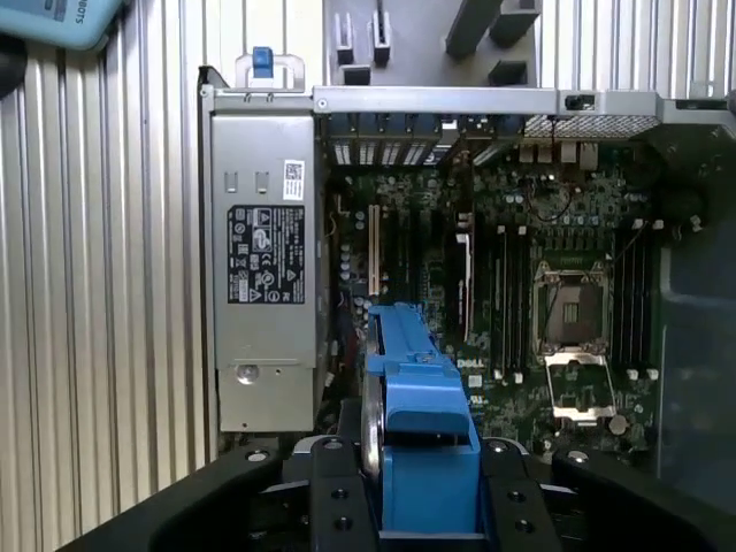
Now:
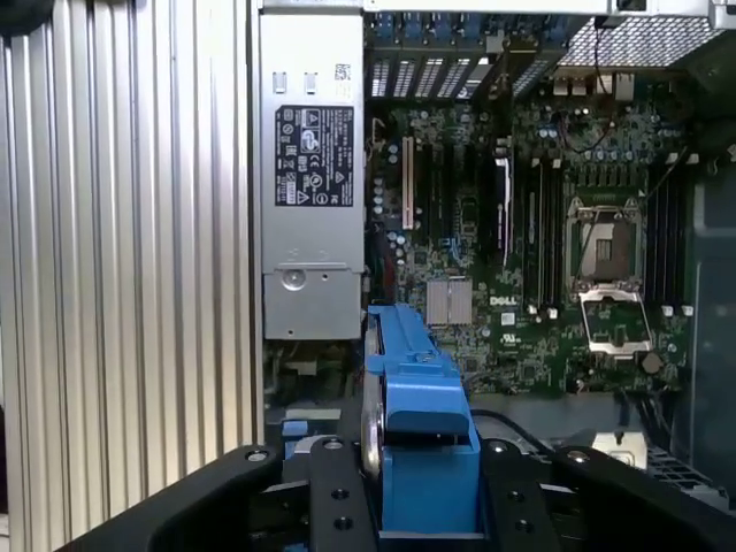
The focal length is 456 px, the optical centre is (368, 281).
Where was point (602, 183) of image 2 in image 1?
[568, 247]
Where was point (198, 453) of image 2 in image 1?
hidden
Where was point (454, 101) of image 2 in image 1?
[422, 167]
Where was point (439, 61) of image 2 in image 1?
[398, 144]
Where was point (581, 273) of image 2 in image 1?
[548, 335]
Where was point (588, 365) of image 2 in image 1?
[554, 426]
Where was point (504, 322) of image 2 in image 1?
[471, 384]
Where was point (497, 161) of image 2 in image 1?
[458, 237]
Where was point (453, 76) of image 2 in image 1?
[415, 153]
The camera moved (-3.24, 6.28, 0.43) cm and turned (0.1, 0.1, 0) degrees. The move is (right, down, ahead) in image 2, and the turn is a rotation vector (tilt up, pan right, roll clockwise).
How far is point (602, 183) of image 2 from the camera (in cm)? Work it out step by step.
Match in image 1: (568, 247)
Lens distortion: small
Without the rotation = (568, 247) rotated by (-0.1, -0.1, 0) degrees = (567, 248)
Shift in y = 248 - 183 = 65 px
Pixels from centre = 248 - 281 = -33 px
Depth = (focal length * move down - pixels from centre * move ahead) / shift = (456 * 6.28 - (-33) * 0.43) / 65 = (2863.68 - (-14.19)) / 65 = 2877.87 / 65 = 44.3 cm
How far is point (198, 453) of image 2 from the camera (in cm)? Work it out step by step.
Match in image 1: hidden, so can't triangulate
Estimated depth ≈ 46.1 cm
